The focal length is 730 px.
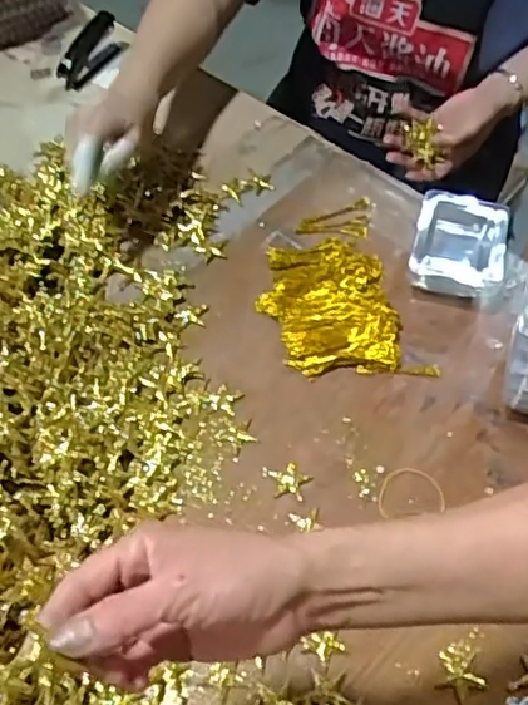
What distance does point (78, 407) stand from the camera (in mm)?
609

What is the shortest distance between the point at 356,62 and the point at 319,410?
54.3cm

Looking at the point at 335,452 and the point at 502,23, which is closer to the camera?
the point at 335,452

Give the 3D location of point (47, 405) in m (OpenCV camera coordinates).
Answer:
(-0.180, 0.044, 0.596)

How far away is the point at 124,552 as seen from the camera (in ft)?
1.102

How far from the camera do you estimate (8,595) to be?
0.489 metres

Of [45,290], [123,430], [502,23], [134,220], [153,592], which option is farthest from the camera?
[502,23]

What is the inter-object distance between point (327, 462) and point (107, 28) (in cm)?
63.2

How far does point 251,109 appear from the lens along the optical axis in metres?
0.865

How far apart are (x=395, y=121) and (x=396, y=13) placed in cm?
12.1

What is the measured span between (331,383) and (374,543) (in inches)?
12.51

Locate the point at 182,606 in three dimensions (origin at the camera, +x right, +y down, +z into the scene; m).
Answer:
(-0.035, 0.110, 0.308)

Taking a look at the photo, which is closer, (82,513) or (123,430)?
(82,513)

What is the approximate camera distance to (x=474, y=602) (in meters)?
0.351

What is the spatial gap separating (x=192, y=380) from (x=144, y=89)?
12.68 inches

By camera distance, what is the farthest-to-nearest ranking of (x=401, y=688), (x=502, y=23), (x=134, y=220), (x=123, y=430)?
(x=502, y=23) → (x=134, y=220) → (x=123, y=430) → (x=401, y=688)

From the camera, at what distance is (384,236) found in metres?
0.757

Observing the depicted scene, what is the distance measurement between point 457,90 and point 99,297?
54.7cm

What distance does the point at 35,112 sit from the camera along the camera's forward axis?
2.907ft

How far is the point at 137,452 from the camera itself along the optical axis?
1.985 ft

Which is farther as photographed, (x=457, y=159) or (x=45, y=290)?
(x=457, y=159)

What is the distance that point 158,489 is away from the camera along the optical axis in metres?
0.591

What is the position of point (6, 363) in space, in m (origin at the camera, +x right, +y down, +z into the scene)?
(-0.211, 0.009, 0.591)
